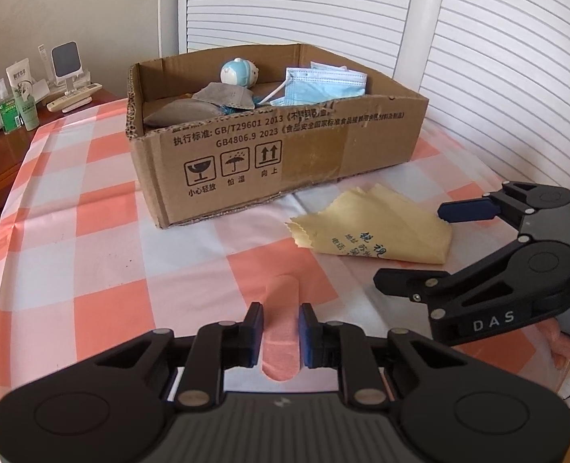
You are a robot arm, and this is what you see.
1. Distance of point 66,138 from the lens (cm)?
29.8cm.
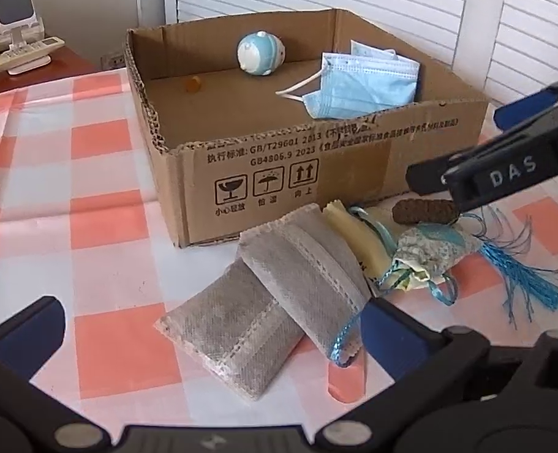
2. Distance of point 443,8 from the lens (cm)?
55.8cm.
